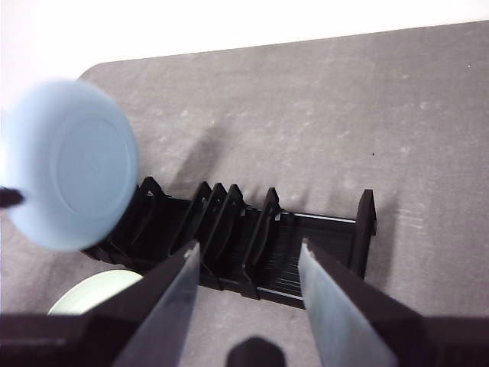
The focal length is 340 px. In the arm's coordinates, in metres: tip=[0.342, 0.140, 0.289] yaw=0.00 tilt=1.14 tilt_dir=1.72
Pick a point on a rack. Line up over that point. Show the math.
Rack: pixel (252, 238)
Spot straight below the gripper: below the picture
Error right in the picture: about -0.053 m
Error up in the picture: about 0.134 m
Picture right, in the arm's axes = (cos(yaw), sin(yaw)) = (cos(0.00), sin(0.00)) = (1.000, 0.000)
Picture up, in the arm's axes = (-sin(yaw), cos(yaw)) = (0.000, 1.000)
Move = error right * picture right + error up * picture up = -0.053 * (1.000, 0.000) + 0.134 * (0.000, 1.000) = (-0.053, 0.134) m
New position = tip + move = (0.342, 0.140) + (-0.053, 0.134) = (0.289, 0.274) m
Length of the move = sqrt((-0.053)^2 + 0.134^2) = 0.144 m
Lined up before moving (within 0.02 m)? 0.144 >= 0.02, so no
